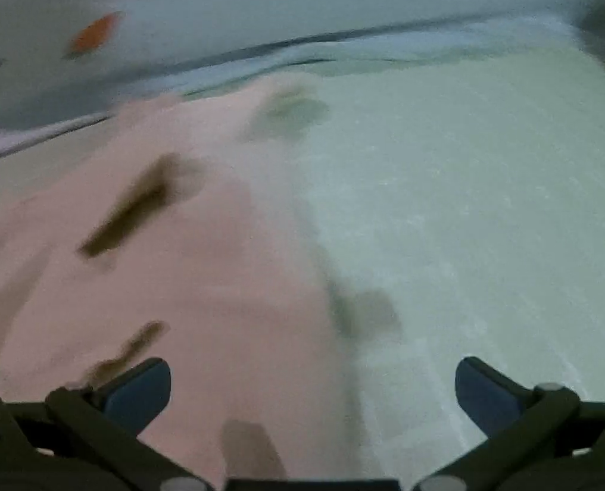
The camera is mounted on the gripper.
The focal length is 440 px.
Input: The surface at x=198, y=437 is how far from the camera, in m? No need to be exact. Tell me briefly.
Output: From the viewpoint of this photo, the surface at x=198, y=437 is 0.19 m away.
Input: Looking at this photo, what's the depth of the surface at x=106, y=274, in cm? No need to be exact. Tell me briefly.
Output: The distance from the camera to the surface at x=106, y=274 is 26 cm.
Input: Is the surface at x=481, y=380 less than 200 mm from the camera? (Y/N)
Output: Y
